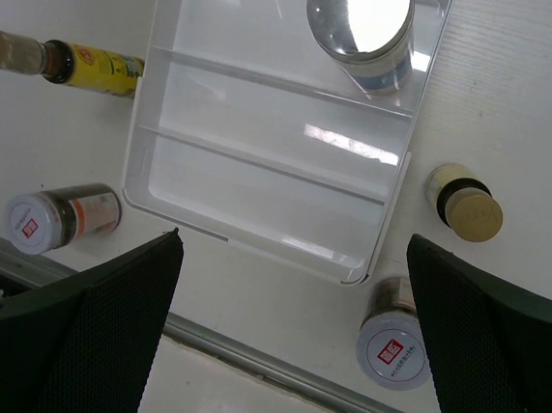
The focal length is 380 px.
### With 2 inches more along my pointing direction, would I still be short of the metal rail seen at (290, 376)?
No

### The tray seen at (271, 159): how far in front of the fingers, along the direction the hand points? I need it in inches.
7.6

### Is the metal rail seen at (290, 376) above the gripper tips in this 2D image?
No

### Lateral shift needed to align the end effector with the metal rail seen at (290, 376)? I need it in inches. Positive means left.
+0.6

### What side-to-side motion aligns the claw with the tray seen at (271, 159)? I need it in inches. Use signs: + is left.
+1.4

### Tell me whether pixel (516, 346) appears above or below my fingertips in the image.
Below

